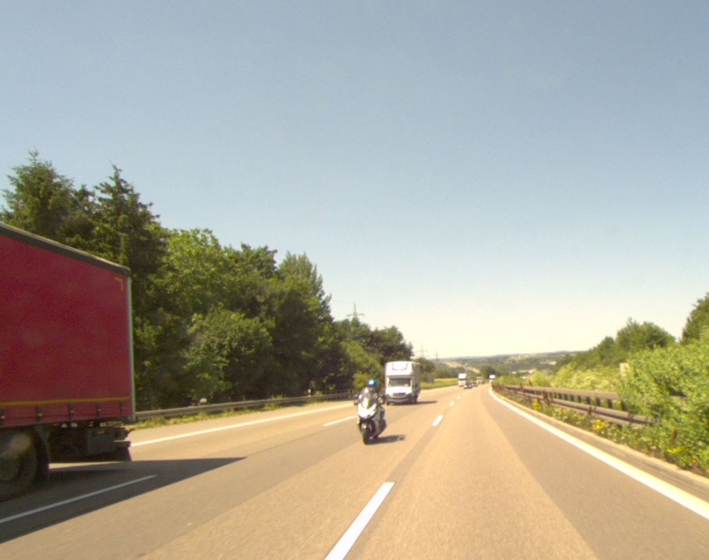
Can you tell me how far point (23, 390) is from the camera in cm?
920

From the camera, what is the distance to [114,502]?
8.60m

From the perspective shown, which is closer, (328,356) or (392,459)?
(392,459)

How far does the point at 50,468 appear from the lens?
375 inches

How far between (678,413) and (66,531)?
926 centimetres

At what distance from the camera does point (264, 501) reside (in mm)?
7986

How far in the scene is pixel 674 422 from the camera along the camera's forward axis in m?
7.32

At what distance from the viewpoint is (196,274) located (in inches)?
2017

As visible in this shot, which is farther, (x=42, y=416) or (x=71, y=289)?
(x=71, y=289)

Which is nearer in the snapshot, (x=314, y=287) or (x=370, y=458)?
(x=370, y=458)

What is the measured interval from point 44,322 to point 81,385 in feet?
4.17

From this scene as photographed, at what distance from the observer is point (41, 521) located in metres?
7.64

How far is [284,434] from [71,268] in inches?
414

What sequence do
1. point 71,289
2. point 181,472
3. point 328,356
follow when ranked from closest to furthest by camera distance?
point 71,289
point 181,472
point 328,356

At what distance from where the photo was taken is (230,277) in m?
51.8

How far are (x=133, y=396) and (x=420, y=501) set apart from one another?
6885 millimetres

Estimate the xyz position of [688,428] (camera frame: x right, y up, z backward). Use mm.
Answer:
(4787, -2042, -6786)

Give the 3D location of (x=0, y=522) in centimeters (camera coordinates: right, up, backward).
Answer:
(-455, -325, -781)

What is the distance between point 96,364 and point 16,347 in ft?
5.71

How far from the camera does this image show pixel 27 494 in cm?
893

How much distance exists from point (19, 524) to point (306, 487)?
12.0 ft

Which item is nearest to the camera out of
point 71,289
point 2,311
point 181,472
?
point 2,311

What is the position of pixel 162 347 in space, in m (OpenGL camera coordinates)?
(-10.88, -4.34, -35.27)
